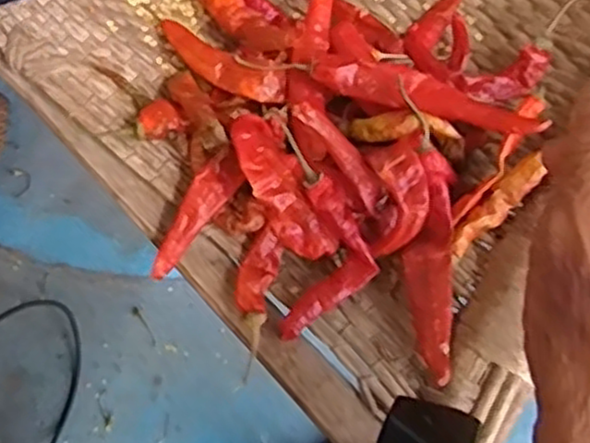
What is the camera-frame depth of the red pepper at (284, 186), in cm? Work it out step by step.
Edges: (243, 112), (315, 260)
Real size across the view: about 7.5 cm
Apparent size = sqrt((315 - 243)^2 + (260 - 112)^2) = 165 px
Focal length: about 720 px
Distance from the camera = focal length * real size / apparent size = 720 * 7.5 / 165 = 32.7 cm
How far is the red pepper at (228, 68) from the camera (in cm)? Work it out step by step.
Edges: (160, 33), (284, 92)
Real size across the view: about 6.9 cm
Apparent size = sqrt((284 - 160)^2 + (92 - 33)^2) = 137 px
Distance from the camera = focal length * real size / apparent size = 720 * 6.9 / 137 = 36.3 cm
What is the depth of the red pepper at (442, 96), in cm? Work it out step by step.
Edges: (311, 72), (546, 127)
Real size across the view: about 11.1 cm
Apparent size = sqrt((546 - 311)^2 + (127 - 72)^2) = 241 px
Distance from the camera = focal length * real size / apparent size = 720 * 11.1 / 241 = 33.2 cm
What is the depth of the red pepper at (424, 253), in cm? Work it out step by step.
Edges: (427, 145), (430, 381)
Real size across the view: about 10.7 cm
Apparent size = sqrt((430 - 427)^2 + (381 - 145)^2) = 236 px
Distance from the camera = focal length * real size / apparent size = 720 * 10.7 / 236 = 32.6 cm
